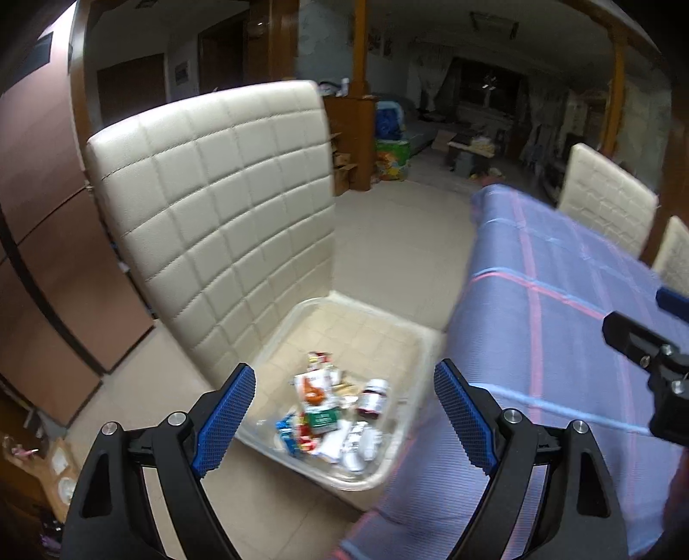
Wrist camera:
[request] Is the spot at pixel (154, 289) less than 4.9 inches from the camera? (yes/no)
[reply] no
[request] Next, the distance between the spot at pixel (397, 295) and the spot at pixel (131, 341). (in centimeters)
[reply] ~140.9 centimeters
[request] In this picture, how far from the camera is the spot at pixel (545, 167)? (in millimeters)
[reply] ~3193 millimeters
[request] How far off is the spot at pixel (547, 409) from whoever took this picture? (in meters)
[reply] ~0.159 meters
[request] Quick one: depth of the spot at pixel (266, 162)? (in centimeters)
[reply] ~35.1 centimeters
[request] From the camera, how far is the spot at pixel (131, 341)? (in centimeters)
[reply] ~99.4 centimeters
